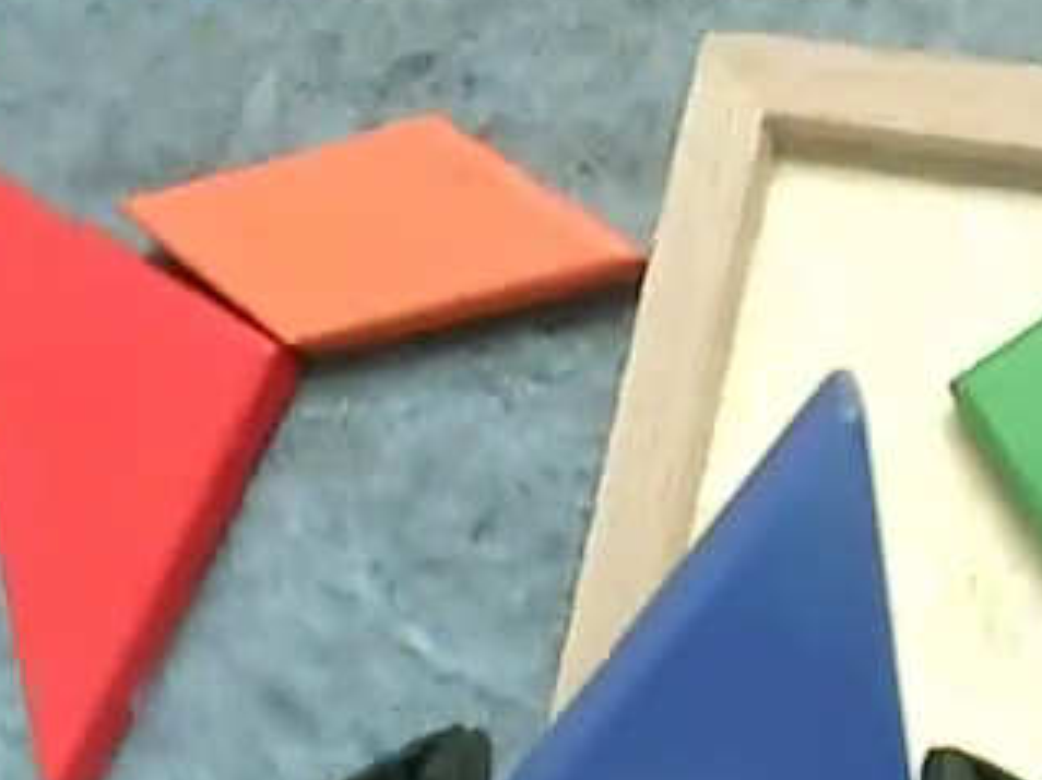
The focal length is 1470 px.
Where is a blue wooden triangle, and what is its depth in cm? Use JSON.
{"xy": [729, 765], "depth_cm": 11.2}
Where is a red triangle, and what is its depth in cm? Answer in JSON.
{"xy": [103, 453], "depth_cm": 19.9}
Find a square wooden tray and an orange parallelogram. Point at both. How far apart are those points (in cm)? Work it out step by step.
Square wooden tray: at (663, 401), depth ≈ 17.8 cm
Orange parallelogram: at (378, 231), depth ≈ 19.0 cm
Gap across the image ≈ 4.3 cm
Depth gap = 19.0 − 17.8 = 1.2 cm
Distance = √(gap across the image² + depth gap²) = √(4.3² + 1.2²) = 4.5 cm
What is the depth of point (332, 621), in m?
0.196
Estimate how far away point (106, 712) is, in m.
0.198
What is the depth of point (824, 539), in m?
0.110
